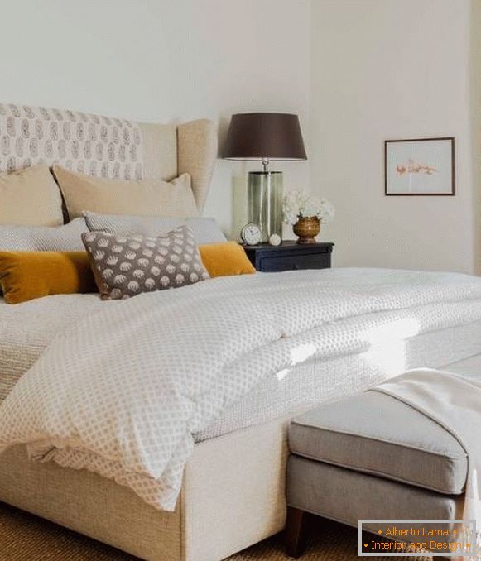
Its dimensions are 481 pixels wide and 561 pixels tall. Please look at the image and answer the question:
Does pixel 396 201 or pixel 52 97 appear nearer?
pixel 52 97

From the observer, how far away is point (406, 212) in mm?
5414

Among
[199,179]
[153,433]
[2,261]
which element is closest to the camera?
[153,433]

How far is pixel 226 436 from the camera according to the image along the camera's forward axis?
2105 mm

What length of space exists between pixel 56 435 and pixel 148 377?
0.26 m

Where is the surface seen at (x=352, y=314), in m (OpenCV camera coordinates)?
(0.34, 0.10, 2.56)

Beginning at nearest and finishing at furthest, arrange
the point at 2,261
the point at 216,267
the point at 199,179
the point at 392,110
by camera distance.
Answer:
the point at 2,261 → the point at 216,267 → the point at 199,179 → the point at 392,110

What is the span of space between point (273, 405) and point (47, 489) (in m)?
0.67

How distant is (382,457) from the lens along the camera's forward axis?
6.74 feet

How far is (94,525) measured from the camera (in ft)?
7.24

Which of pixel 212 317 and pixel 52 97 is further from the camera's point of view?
pixel 52 97

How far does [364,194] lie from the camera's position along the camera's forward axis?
5.59 m

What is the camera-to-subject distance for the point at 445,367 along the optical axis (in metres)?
2.76

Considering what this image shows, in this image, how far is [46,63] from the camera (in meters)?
4.00

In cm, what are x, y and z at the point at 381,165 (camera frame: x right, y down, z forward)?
(92, -75, 549)

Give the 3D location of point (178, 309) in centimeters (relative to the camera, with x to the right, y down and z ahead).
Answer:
(-17, 8, 229)

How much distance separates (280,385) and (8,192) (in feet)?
5.56

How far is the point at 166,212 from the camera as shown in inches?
159

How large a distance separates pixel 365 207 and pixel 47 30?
97.3 inches

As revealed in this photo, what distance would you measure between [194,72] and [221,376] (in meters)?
3.13

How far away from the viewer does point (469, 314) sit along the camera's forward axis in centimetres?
309

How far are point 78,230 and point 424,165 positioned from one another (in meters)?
2.67

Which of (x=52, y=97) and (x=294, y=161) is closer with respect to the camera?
(x=52, y=97)
